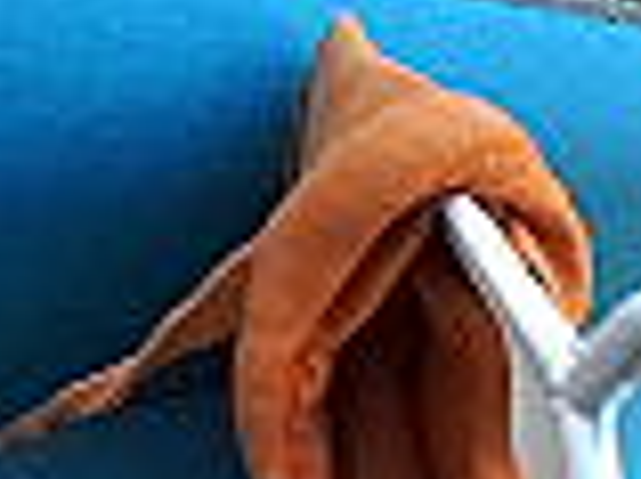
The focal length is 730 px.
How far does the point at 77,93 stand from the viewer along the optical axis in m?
0.277

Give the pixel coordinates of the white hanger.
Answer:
[547, 385]

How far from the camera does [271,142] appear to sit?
1.056 ft

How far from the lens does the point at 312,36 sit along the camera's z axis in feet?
0.999

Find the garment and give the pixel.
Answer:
[361,231]

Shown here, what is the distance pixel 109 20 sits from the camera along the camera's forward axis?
27.0cm

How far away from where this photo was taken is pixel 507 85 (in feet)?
1.171
